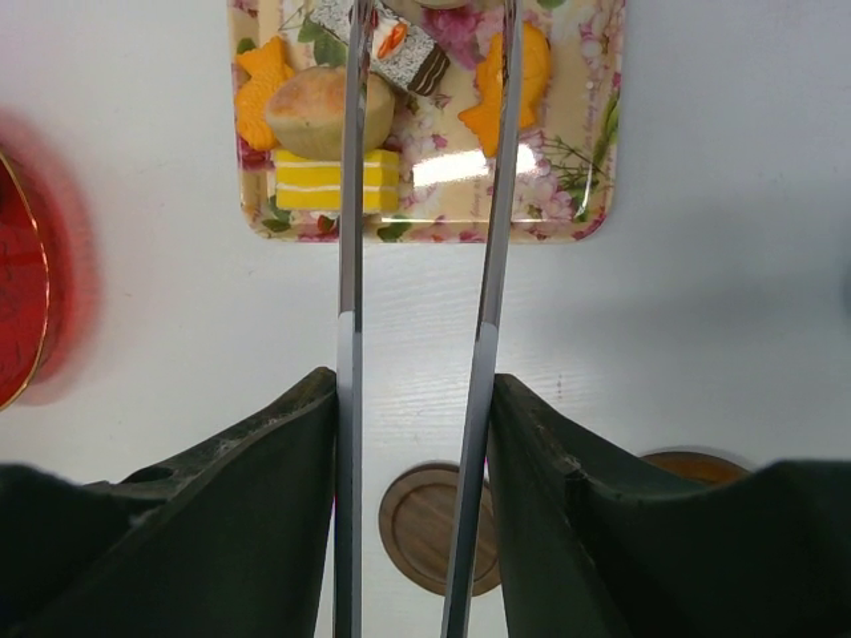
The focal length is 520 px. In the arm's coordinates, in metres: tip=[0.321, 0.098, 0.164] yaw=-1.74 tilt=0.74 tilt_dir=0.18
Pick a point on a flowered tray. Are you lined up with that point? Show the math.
Flowered tray: at (565, 160)
Spot straight below the gripper: (499, 300)
Gap right in the image ≈ 0.032 m
Gap up in the image ≈ 0.074 m
Image right, in the arm's axes = (cos(yaw), sin(yaw)) = (cos(-1.74), sin(-1.74)) = (-0.168, -0.986)
Image up, in the arm's axes = (-sin(yaw), cos(yaw)) = (0.986, -0.168)
Move = gap right × image right + gap up × image up = 0.032 × (-0.168, -0.986) + 0.074 × (0.986, -0.168) = (0.068, -0.044) m
New position = tip + move = (0.321, 0.098) + (0.068, -0.044) = (0.389, 0.054) m
Distance to move = √(0.068² + (-0.044)²) = 0.081 m
Lined up (within 0.02 m)? 0.081 ≥ 0.02, so no
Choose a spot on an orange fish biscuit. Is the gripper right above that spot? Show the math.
Orange fish biscuit: at (263, 63)
Spot straight below the gripper: (499, 300)
Gap right in the image ≈ -0.136 m
Gap up in the image ≈ 0.131 m
Image right, in the arm's axes = (cos(yaw), sin(yaw)) = (cos(-1.74), sin(-1.74)) = (-0.168, -0.986)
Image up, in the arm's axes = (-sin(yaw), cos(yaw)) = (0.986, -0.168)
Move = gap right × image right + gap up × image up = -0.136 × (-0.168, -0.986) + 0.131 × (0.986, -0.168) = (0.152, 0.112) m
New position = tip + move = (0.321, 0.098) + (0.152, 0.112) = (0.473, 0.210) m
Distance to move = √(0.152² + 0.112²) = 0.189 m
Lined up (within 0.02 m)? 0.189 ≥ 0.02, so no
